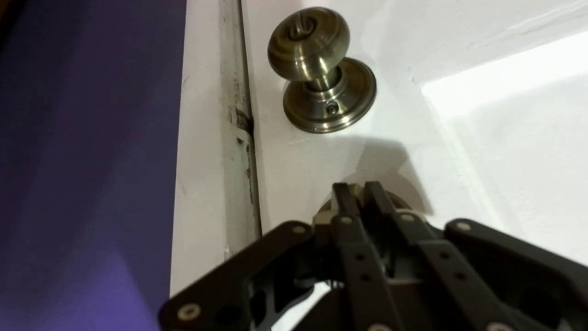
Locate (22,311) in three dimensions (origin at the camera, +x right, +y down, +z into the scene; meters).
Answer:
(-0.198, 0.104, 0.245)

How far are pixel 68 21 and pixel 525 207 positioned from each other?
553 mm

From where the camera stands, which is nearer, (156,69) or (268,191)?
(268,191)

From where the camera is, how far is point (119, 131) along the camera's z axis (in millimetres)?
307

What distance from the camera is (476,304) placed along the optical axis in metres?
0.076

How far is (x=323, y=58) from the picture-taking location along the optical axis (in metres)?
0.197

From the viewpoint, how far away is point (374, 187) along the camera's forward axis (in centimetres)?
15.8

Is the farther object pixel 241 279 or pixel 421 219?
pixel 421 219

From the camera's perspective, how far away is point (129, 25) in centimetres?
39.6

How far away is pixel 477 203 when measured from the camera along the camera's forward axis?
0.182 meters

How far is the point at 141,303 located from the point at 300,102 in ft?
0.558

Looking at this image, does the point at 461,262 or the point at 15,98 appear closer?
the point at 461,262

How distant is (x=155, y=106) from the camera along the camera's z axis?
12.13 inches

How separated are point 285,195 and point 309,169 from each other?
23mm

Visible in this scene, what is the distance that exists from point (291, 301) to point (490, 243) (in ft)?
0.225

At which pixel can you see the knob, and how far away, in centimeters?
(309, 46), 19.4 centimeters

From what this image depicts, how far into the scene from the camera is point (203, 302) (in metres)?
0.087

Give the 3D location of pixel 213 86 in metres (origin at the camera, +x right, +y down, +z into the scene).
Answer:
(-0.064, -0.063, 0.263)
